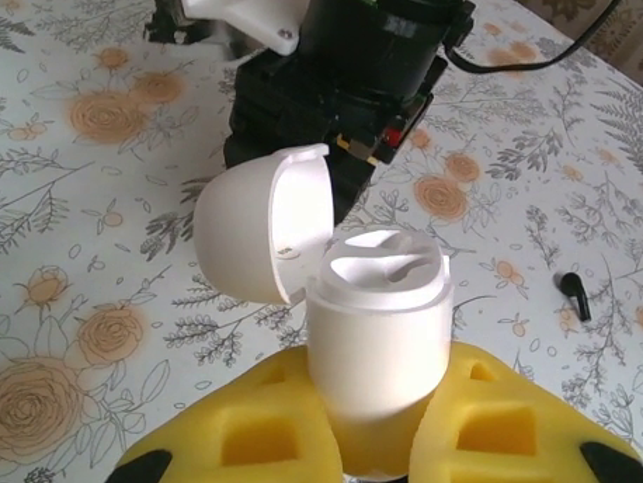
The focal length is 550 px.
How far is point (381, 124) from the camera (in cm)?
21.5
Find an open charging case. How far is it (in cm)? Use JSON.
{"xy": [376, 337], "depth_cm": 6.8}
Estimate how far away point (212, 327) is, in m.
0.267
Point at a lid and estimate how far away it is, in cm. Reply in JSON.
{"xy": [263, 226], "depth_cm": 6.9}
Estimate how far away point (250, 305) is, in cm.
28.1
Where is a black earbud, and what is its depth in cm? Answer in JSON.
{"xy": [573, 292], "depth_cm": 35.3}
